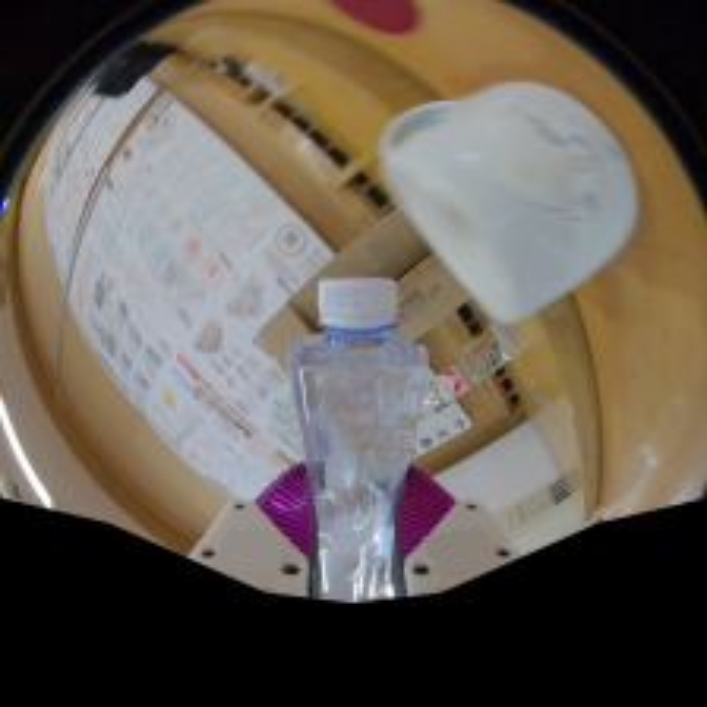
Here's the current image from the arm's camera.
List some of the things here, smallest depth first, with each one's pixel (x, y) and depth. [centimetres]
- printed paper sheet: [184, 257], 68.7 cm
- brown cardboard box: [490, 415], 85.2 cm

